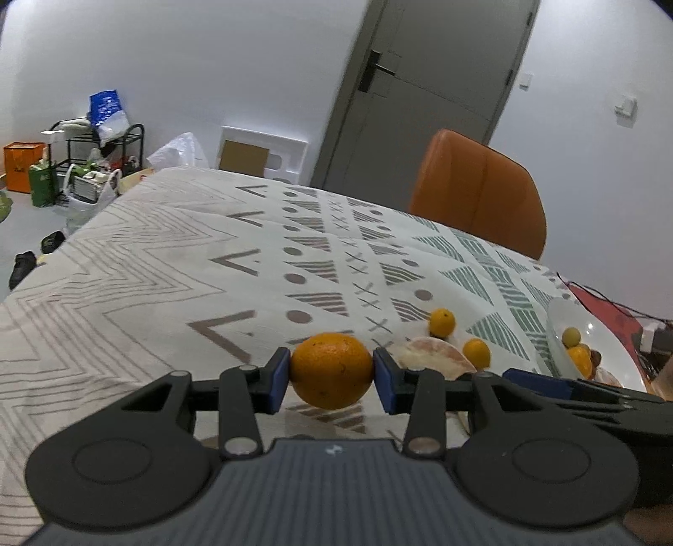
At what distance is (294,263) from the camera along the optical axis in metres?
0.282

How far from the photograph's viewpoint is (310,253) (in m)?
0.304

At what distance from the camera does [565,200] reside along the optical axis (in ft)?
3.205

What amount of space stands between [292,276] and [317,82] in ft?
4.762

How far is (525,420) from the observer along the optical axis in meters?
0.060

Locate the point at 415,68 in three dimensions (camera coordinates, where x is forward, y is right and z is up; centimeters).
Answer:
(128.7, 41.6, 108.4)

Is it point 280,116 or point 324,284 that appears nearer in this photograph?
point 324,284

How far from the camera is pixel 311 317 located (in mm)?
227

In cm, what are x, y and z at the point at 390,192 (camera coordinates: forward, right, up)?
(169.1, 31.8, 49.7)

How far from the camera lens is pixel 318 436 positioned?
0.160 m

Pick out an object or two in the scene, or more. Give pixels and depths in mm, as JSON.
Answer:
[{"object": "orange", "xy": [331, 370], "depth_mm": 124}]

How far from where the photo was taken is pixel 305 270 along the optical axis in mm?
276

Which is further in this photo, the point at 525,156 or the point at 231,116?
the point at 231,116

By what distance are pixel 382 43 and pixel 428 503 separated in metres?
1.698

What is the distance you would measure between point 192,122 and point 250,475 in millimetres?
1756

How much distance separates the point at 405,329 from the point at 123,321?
21.1 cm

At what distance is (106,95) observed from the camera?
1.088 metres
